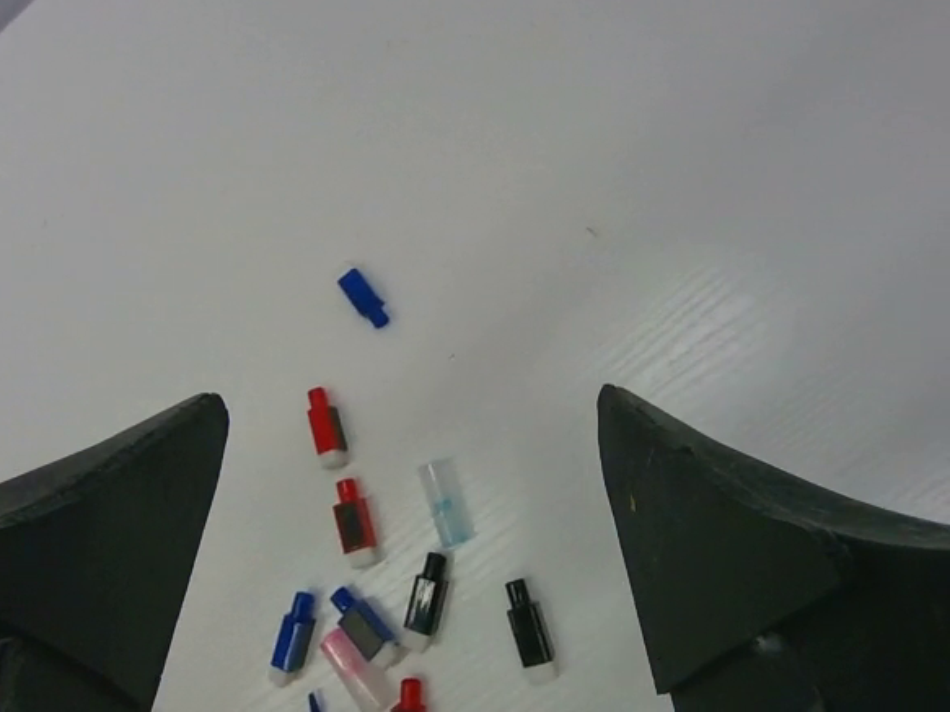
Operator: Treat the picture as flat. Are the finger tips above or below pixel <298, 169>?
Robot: Below.
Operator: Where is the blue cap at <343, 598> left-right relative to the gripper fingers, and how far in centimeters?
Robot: Left: 3.5cm.
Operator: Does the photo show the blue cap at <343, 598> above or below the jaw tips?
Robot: Below.
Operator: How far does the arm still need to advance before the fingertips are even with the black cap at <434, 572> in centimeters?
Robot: 1.7cm.
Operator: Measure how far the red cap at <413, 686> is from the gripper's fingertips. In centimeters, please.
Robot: 18.9cm.
